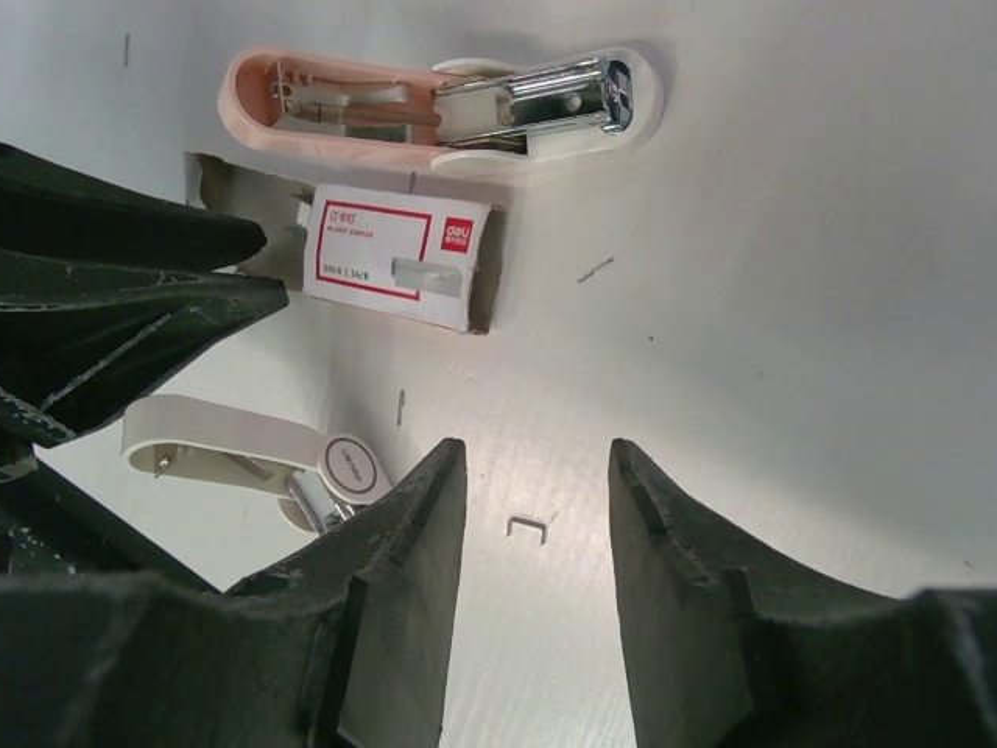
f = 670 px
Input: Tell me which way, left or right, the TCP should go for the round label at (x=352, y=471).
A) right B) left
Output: B) left
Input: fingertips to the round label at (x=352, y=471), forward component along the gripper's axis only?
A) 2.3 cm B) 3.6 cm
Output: B) 3.6 cm
